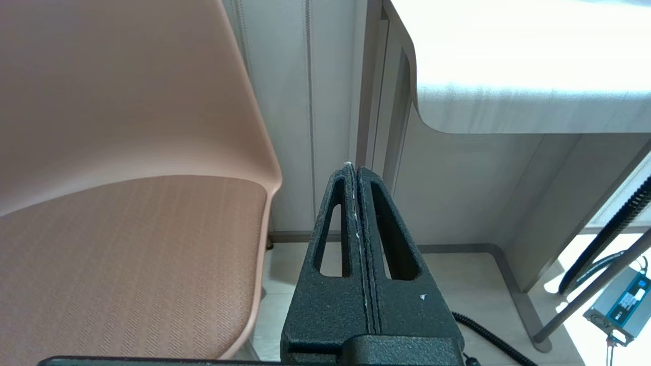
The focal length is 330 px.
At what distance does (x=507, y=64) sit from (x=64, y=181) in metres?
0.68

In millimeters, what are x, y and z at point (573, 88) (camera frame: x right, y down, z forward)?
(239, -96, 313)

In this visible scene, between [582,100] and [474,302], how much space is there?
0.75m

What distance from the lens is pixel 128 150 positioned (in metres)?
0.57

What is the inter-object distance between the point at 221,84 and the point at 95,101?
21.8 cm

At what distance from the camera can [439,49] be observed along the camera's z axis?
0.34 m

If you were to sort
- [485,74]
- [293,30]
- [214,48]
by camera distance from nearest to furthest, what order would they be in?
[485,74], [214,48], [293,30]

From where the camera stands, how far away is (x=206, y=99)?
0.52 metres

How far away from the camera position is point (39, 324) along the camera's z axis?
0.40 meters

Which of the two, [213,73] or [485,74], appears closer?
[485,74]

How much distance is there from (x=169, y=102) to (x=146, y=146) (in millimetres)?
95

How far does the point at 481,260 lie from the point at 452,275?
0.11 meters

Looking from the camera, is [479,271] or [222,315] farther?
[479,271]

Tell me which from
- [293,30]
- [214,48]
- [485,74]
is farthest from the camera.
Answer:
[293,30]

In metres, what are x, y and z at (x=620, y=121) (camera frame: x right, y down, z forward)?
(0.303, -0.068, 0.334)

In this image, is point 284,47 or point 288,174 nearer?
point 284,47

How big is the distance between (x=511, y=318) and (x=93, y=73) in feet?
3.58

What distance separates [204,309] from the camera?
15.91 inches

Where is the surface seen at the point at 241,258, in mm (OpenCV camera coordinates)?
(-115, 99, 457)

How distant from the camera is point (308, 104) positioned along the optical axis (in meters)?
0.74

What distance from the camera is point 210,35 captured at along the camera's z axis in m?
0.45

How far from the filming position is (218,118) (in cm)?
53.9

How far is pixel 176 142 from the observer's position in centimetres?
56.8
